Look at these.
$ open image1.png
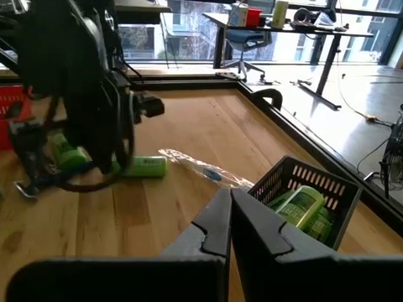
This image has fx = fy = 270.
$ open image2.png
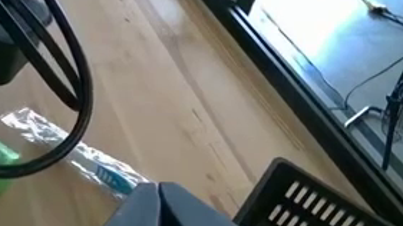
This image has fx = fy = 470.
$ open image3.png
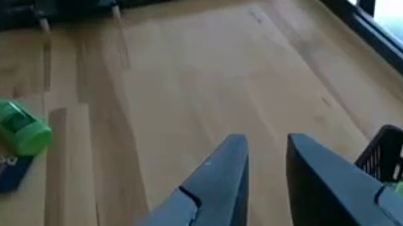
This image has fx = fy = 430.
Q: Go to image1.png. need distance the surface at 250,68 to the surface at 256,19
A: They're about 1.42 meters apart.
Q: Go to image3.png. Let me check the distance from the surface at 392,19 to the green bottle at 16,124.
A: 2.24 meters or so.
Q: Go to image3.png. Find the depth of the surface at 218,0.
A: 0.68 meters or so.
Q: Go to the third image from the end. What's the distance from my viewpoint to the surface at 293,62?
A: It's roughly 3.99 meters from the lens.
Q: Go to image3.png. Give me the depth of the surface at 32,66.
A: 0.58 meters from the camera.
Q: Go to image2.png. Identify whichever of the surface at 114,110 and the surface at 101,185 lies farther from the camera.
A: It would be the surface at 114,110.
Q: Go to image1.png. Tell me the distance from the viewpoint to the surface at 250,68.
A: Maybe 3.71 meters.
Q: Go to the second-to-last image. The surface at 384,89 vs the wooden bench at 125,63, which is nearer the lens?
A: The wooden bench at 125,63 is in front.
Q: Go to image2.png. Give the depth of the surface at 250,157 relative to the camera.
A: Roughly 0.41 meters.
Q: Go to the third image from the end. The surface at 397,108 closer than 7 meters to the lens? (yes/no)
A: Yes.
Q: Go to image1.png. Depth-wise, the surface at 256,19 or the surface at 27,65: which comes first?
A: The surface at 27,65 is nearer the lens.
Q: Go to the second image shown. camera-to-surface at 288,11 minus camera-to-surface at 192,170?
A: Approximately 2.34 meters.
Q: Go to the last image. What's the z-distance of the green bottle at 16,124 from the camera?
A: Estimated at 0.45 meters.
